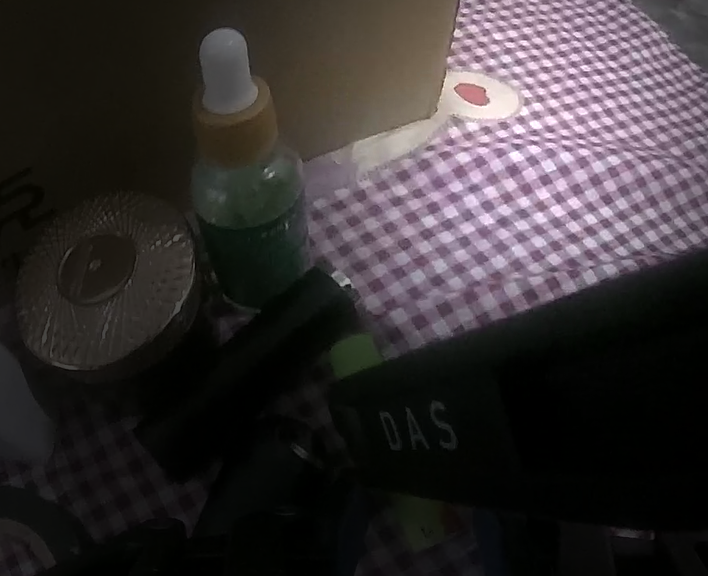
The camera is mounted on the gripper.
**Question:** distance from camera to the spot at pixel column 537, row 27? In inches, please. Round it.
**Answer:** 10 inches

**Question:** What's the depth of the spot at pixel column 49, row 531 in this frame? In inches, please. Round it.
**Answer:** 5 inches

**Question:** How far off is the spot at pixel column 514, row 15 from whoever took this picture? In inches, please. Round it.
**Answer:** 10 inches

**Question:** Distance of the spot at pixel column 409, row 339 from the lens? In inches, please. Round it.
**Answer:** 6 inches

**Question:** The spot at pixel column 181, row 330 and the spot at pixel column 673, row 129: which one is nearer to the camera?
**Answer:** the spot at pixel column 181, row 330

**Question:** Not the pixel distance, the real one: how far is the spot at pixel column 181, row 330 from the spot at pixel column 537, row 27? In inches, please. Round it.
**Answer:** 9 inches

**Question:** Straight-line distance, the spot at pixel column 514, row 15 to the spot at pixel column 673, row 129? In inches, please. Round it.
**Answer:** 4 inches

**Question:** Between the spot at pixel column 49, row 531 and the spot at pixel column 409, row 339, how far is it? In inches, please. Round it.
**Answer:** 5 inches

